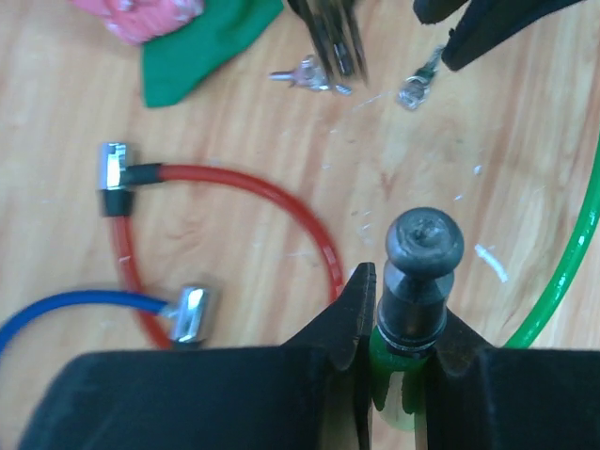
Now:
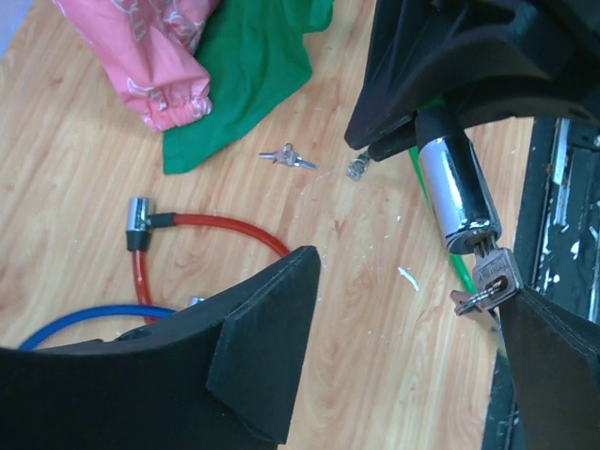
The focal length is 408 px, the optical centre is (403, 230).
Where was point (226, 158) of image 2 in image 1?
[226, 82]
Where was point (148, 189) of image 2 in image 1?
[127, 130]
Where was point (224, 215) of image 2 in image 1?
[226, 165]
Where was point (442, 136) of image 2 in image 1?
moved
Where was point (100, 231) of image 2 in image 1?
[74, 188]
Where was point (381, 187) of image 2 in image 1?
[450, 121]
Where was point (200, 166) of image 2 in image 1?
[193, 94]
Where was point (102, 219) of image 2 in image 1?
[75, 172]
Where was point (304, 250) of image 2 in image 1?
moved
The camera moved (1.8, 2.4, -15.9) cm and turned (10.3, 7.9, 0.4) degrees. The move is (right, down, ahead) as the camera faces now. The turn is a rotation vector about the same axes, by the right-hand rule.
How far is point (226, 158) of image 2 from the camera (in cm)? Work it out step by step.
In image 1: (226, 82)
Lens distortion: small
Corrected for the turn = (226, 82) rotated by (-10.3, -7.9, -0.4) degrees = (164, 155)
Shift in x = 164 − 226 = -62 px
Pixels from centre = 164 − 403 = -239 px
Depth = (focal length × move right − pixels from centre × move ahead) / shift = (408 × 1.8 − (-239) × (-15.9)) / (-62) = (734.4 − 3800.1) / (-62) = -3065.7 / (-62) = 49.4 cm
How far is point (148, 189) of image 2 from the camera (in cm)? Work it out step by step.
In image 1: (127, 130)
Lens distortion: small
Corrected for the turn = (127, 130) rotated by (-10.3, -7.9, -0.4) degrees = (45, 201)
Shift in x = 45 − 148 = -103 px
Pixels from centre = 45 − 403 = -358 px
Depth = (focal length × move right − pixels from centre × move ahead) / shift = (408 × 1.8 − (-358) × (-15.9)) / (-103) = (734.4 − 5692.2) / (-103) = -4957.8 / (-103) = 48.1 cm
